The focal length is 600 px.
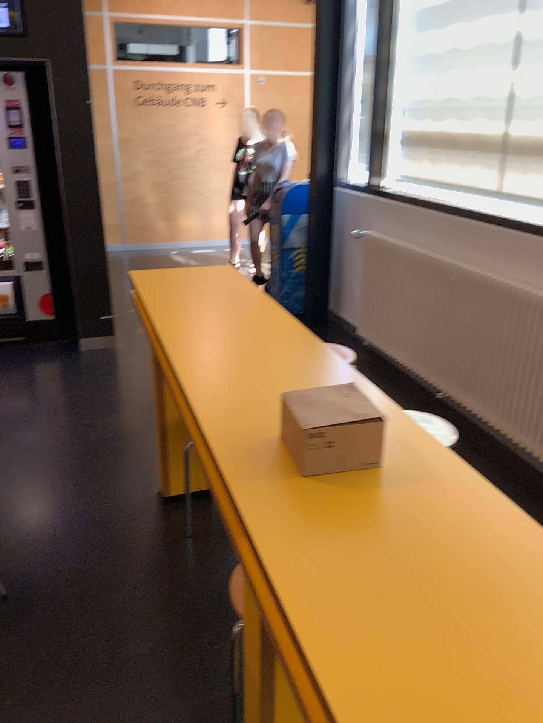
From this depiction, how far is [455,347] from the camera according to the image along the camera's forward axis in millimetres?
3307

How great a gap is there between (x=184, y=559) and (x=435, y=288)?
6.73 feet

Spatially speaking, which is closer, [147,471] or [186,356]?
[186,356]

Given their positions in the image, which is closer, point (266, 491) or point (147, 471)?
point (266, 491)

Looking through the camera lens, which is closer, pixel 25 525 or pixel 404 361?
pixel 25 525

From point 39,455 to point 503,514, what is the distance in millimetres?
2445

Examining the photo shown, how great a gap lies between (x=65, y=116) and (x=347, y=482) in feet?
11.5

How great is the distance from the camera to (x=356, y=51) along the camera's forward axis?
171 inches

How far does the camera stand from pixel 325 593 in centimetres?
90

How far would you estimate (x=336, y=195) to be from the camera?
4590 millimetres

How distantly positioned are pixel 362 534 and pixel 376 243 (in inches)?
126

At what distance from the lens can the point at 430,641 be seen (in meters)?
0.82

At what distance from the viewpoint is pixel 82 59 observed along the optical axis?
12.2ft

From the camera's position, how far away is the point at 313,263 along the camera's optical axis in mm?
4719

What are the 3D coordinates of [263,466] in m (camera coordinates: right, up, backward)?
(-0.01, -0.23, -1.23)

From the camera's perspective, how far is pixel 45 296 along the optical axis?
173 inches

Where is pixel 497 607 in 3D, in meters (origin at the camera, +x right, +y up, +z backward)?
(0.33, -0.37, -0.88)

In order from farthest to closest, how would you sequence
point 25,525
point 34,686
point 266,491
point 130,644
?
point 25,525 → point 130,644 → point 34,686 → point 266,491

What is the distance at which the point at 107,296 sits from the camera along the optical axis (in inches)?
171

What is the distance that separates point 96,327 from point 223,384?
9.74 feet

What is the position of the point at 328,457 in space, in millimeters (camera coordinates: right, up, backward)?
(114, -206, -1195)

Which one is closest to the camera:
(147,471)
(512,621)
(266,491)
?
(512,621)

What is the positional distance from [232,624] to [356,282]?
9.74 feet
